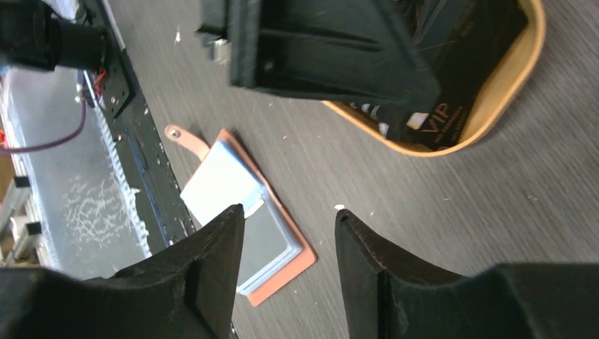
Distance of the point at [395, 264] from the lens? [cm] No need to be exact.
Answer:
It's roughly 8 centimeters from the lens.
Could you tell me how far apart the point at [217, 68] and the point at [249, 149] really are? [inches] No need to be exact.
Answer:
~4 inches
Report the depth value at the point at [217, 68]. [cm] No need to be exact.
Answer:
I'd estimate 34 centimeters.
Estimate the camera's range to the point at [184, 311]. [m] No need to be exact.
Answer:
Looks like 0.07 meters.
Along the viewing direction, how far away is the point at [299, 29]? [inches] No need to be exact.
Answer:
Roughly 5 inches from the viewpoint.
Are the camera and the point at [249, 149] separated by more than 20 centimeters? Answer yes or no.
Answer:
yes
